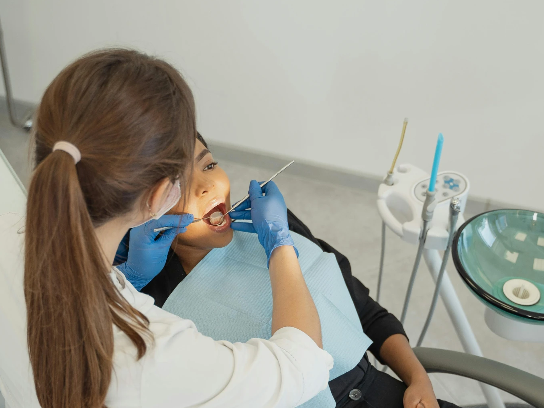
Determine the physical width of the blue latex glove at pixel x=265, y=217. [m] Roughly is fine. Format: JSON
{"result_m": 0.1}
How far back from the lens is the blue latex glove at pixel x=265, y=217 in m? Roughly is fine. Format: JSON
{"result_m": 1.7}
Give the depth of the light blue dental bib relative to the camera. [m] Roughly is fine. Format: JSON
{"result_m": 1.7}
